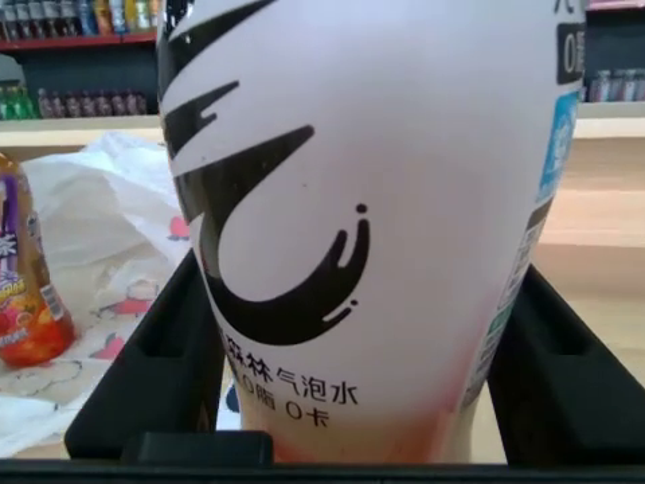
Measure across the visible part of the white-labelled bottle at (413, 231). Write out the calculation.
Real span ~ 5.6 cm
Endpoints: (191, 231), (539, 231)
Span in pixels = 539 - 191 = 348 px
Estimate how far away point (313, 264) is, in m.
0.064
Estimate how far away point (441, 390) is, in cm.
7.7
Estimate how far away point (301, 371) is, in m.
0.074
